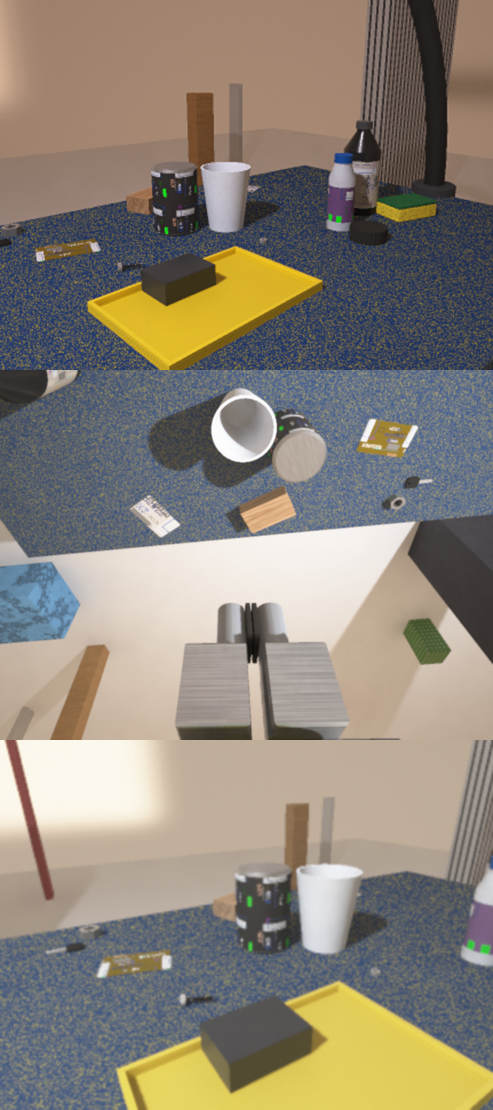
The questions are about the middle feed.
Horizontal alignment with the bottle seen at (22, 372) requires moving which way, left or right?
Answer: Left
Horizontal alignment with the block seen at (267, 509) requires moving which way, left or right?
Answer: Right
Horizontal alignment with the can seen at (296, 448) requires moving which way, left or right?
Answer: Right
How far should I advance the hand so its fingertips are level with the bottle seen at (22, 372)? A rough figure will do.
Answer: Around 259 millimeters
